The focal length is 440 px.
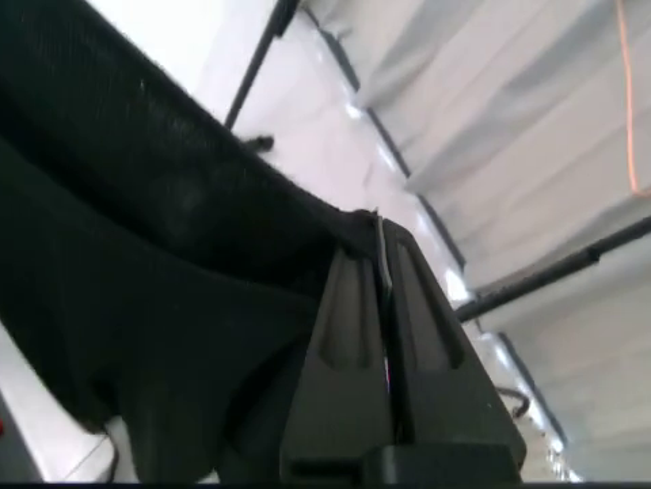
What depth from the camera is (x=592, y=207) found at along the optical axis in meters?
1.162

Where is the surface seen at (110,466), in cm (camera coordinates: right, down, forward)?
(-31.1, 32.2, 63.7)

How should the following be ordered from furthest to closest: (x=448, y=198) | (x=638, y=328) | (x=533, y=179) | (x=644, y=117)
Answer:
(x=448, y=198) > (x=533, y=179) > (x=638, y=328) > (x=644, y=117)

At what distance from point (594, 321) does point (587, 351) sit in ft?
0.337

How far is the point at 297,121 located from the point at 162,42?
0.486 m

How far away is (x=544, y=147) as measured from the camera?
4.079ft

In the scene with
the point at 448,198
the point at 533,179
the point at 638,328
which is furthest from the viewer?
the point at 448,198

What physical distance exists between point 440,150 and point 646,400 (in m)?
0.939

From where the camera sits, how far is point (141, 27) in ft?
4.494

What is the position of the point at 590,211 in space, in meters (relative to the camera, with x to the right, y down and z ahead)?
(0.715, -0.090, 1.157)

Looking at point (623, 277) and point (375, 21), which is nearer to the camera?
point (623, 277)

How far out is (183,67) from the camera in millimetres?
1377

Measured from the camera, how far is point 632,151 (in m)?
1.044

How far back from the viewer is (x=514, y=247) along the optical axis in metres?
1.363

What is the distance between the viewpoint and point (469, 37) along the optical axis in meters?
1.308

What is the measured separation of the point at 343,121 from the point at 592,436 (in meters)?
1.322

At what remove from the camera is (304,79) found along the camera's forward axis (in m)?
1.631

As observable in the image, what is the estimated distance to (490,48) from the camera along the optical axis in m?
1.263

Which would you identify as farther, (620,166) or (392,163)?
(392,163)

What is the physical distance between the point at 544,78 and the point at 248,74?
0.789 m

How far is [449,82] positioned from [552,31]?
1.182 ft

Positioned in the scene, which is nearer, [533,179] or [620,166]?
[620,166]

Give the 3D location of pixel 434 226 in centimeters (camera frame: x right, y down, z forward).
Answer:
(39.7, -6.6, 158.3)
